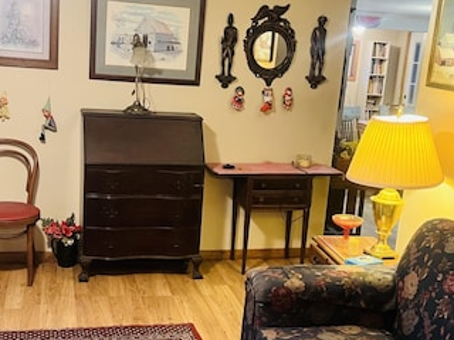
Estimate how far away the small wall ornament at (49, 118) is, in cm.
419.5
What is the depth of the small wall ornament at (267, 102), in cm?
450.4
